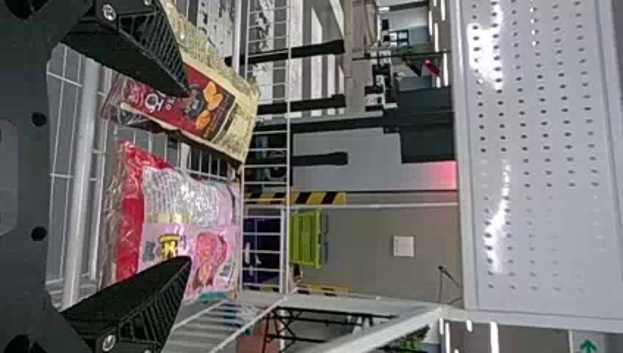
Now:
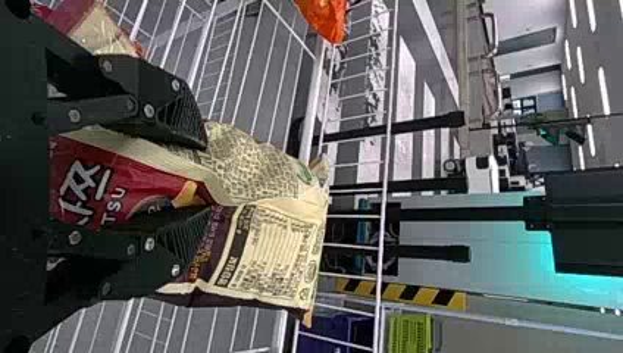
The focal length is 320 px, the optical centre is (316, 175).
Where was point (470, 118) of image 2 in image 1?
[354, 48]
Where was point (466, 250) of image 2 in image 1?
[344, 155]
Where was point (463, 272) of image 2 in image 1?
[342, 173]
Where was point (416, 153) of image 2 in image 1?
[305, 80]
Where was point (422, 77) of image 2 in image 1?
[310, 4]
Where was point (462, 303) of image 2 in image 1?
[343, 200]
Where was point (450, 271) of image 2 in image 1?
[333, 173]
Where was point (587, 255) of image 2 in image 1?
[419, 148]
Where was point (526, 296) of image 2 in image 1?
[387, 188]
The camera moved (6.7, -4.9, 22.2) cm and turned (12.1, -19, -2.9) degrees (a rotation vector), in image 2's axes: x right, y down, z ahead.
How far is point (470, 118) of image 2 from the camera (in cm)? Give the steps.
In image 1: (354, 48)
Lens distortion: small
With the camera's turn undone = (354, 48) rotated by (-12.1, 19, 2.9) degrees = (470, 118)
Disparity in x = 470 - 470 = 0 px, too small to triangulate
Estimated depth ≈ 635.3 cm
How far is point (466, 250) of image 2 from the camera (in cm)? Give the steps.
In image 1: (344, 155)
Lens distortion: small
With the camera's turn undone = (344, 155) rotated by (-12.1, 19, 2.9) degrees = (459, 229)
Disparity in y = 229 - 250 = -21 px
Pixels from centre = 229 - 175 = 54 px
Depth = (focal length * move down - pixels from centre * move ahead) / disparity = (320 * (-4.9) - 54 * 22.2) / (-21) = (-1568 - 1198.8) / (-21) = -2766.8 / (-21) = 131.8 cm
